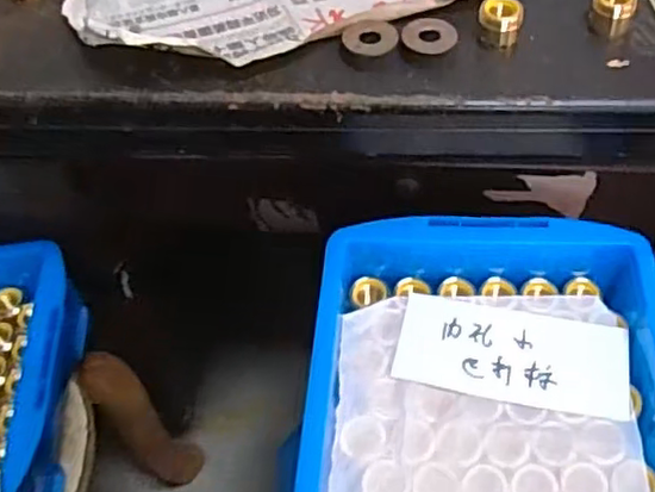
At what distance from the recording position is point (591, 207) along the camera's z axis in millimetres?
665

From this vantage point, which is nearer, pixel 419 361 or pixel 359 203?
pixel 419 361

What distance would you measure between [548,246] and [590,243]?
0.106 feet

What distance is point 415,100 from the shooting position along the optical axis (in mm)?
501

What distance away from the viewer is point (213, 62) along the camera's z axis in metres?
0.522

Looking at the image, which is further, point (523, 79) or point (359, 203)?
point (359, 203)

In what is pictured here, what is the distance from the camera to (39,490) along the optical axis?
69.3 centimetres

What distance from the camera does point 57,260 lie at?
722 millimetres

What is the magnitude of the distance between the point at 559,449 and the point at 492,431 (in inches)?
1.77

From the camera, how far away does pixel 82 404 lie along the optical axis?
2.518 feet

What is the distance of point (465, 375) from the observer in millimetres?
535

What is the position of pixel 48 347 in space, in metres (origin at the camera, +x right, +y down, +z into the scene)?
(-0.219, 0.075, 0.668)

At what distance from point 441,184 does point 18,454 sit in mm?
391

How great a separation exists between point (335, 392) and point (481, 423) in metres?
0.100

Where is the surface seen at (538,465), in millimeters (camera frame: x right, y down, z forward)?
(140, 140, 496)

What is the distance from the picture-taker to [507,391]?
0.527m

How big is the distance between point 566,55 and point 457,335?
0.728 ft

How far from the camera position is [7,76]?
20.78 inches

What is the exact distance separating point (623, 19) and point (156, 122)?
34.6cm

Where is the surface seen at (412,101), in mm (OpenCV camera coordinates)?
(60, -100, 502)
